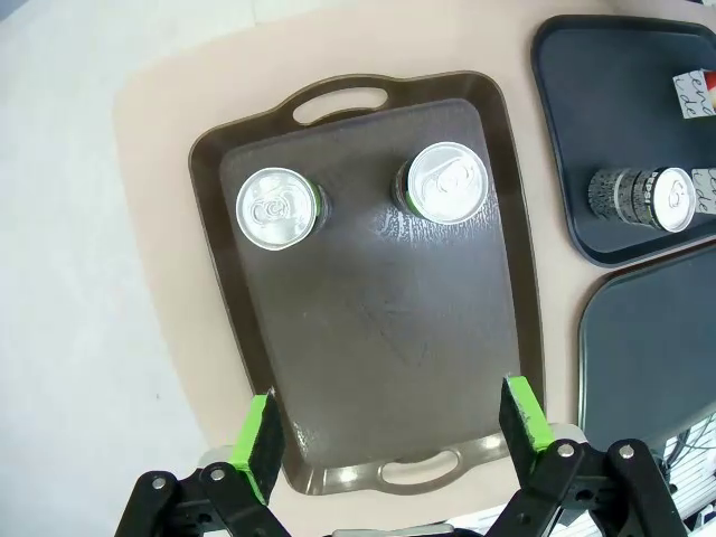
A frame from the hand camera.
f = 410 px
(1) How far from the camera would you say point <412, 340> is? (in cm)
Solution: 39.0
(2) If you measured straight from point <567, 56> to point <195, 158> with a ruler, what would you get? (in cm)
Solution: 37.5
(3) Please report the distance between the lens and point <453, 451>. (in cm)
Solution: 41.4
(4) Of point <493, 433> and point <567, 56>, which lies nearer to the camera?
Solution: point <567, 56>
(5) Find the depth of point <235, 251>. (in cm)
Solution: 37.2
(6) Depth reading at point <602, 99>? (in cm)
Solution: 33.8
